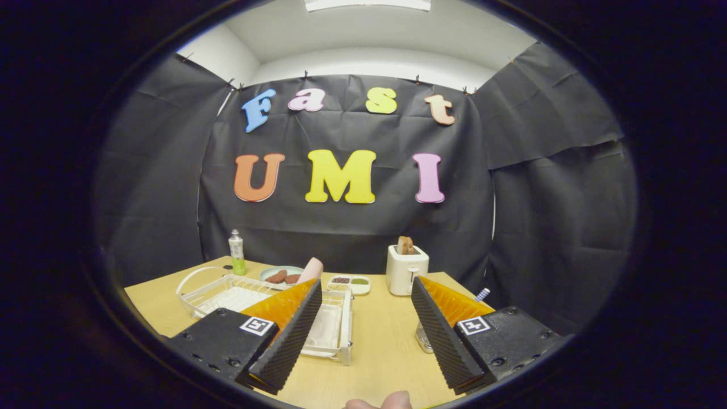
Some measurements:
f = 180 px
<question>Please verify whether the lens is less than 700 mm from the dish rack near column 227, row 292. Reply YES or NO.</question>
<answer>YES</answer>
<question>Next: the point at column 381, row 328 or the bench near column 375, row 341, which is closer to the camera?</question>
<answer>the bench near column 375, row 341</answer>
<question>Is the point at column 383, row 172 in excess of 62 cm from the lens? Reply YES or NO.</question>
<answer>YES</answer>
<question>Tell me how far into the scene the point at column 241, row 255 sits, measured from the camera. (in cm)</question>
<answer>58.6 cm</answer>
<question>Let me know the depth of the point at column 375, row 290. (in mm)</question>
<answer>603 mm</answer>
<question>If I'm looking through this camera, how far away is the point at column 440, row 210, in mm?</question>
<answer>925 mm</answer>
